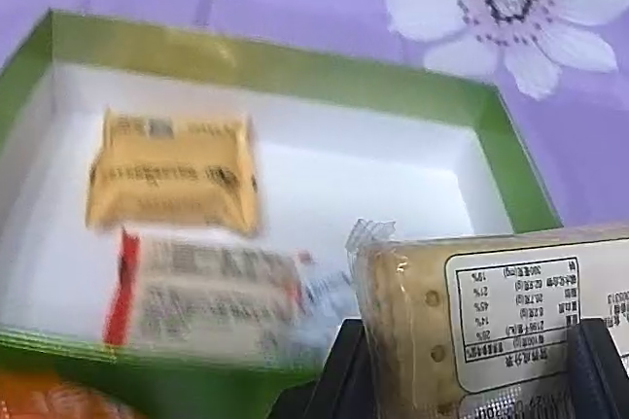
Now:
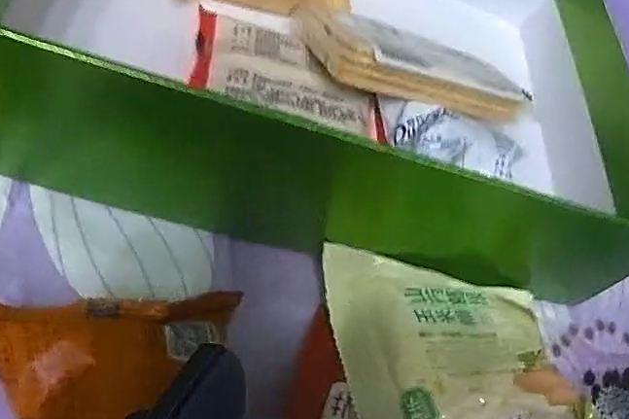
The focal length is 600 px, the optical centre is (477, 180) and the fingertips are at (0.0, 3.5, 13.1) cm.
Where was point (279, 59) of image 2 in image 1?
[194, 272]
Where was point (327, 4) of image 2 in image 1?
[233, 211]
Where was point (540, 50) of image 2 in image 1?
[472, 188]
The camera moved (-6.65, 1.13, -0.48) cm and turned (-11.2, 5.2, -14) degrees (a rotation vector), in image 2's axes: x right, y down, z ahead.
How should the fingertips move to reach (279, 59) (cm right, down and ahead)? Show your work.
Match in image 1: (194, 272)
Lens distortion: too large to triangulate
Depth by eye ~ 23.7 cm
Right of the camera ~ -8.2 cm
Down from the camera ~ -5.0 cm
Offset = (right, down, depth) - fingertips = (-8.2, -5.0, 23.7) - (0.0, 3.5, 13.1) = (-8.2, -8.5, 10.6) cm
Would the fingertips close on that exact spot? no
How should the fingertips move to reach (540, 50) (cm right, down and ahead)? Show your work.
Match in image 1: (472, 188)
Lens distortion: small
Corrected for the turn = (472, 188) rotated by (11.2, -5.2, 14) degrees = (430, 62)
Disparity in x = 430 - 540 = -110 px
Pixels from centre = 430 - 477 = -47 px
Depth = (focal length * move right - pixels from centre * move ahead) / disparity = (600 * (-6.65) - (-47) * (-0.48)) / (-110) = (-3990 - 22.56) / (-110) = -4012.56 / (-110) = 36.5 cm
Right of the camera ~ 3.9 cm
Down from the camera ~ -8.1 cm
Offset = (right, down, depth) - fingertips = (3.9, -8.1, 36.5) - (0.0, 3.5, 13.1) = (3.9, -11.6, 23.4) cm
Would the fingertips close on that exact spot? no
